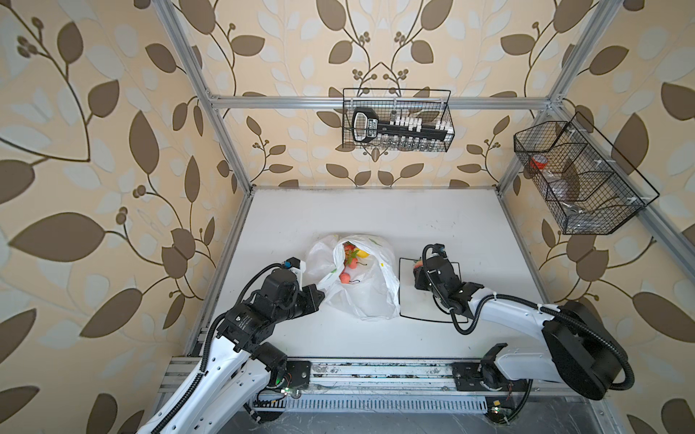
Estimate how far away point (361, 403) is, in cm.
71.8
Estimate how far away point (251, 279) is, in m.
0.70
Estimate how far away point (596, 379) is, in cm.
41.0
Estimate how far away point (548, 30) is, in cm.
78.0
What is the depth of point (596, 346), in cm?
44.5
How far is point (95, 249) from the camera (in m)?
0.56
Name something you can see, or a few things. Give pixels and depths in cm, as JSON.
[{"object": "aluminium corner post", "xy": [599, 21], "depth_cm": 73.9}, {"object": "black socket tool set", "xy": [397, 131], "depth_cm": 85.9}, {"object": "red capped clear bottle", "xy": [539, 161], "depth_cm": 89.3}]
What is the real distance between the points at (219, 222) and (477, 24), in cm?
108.0
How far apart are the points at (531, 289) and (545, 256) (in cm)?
14.7
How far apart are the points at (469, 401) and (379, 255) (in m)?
0.46
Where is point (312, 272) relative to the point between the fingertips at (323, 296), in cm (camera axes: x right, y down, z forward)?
-4.5, -5.0, 8.2
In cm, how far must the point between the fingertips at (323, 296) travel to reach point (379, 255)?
19.3
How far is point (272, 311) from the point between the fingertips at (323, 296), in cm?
22.0
